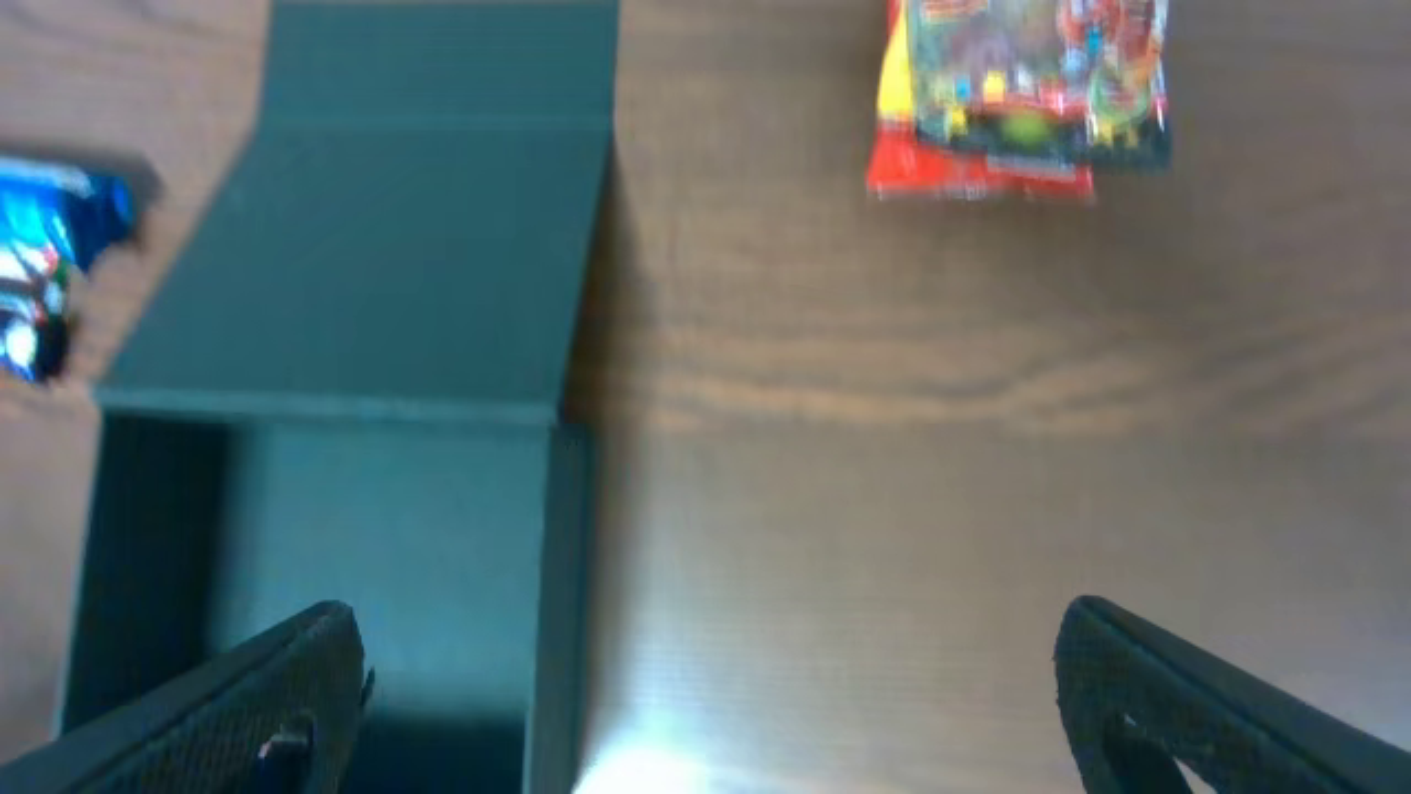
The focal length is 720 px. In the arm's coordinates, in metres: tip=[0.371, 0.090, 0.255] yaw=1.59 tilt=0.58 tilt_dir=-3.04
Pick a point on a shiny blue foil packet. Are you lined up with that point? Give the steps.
Shiny blue foil packet: at (67, 206)
Where the gripper would land: (728, 545)
Gap right in the picture ≈ -0.327 m
Gap up in the picture ≈ 0.162 m
Picture right, in the arm's axes = (cos(yaw), sin(yaw)) = (cos(1.59), sin(1.59)) = (-0.019, 1.000)
Picture up, in the arm's axes = (-sin(yaw), cos(yaw)) = (-1.000, -0.019)
Move = gap right · picture right + gap up · picture up = -0.327 · (-0.019, 1.000) + 0.162 · (-1.000, -0.019) = (-0.156, -0.330) m
Target = tip + move = (0.371, 0.090) + (-0.156, -0.330) = (0.215, -0.240) m
Length of the move = √((-0.156)² + (-0.330)²) = 0.365 m
Lined up (within 0.02 m)? 0.365 ≥ 0.02, so no
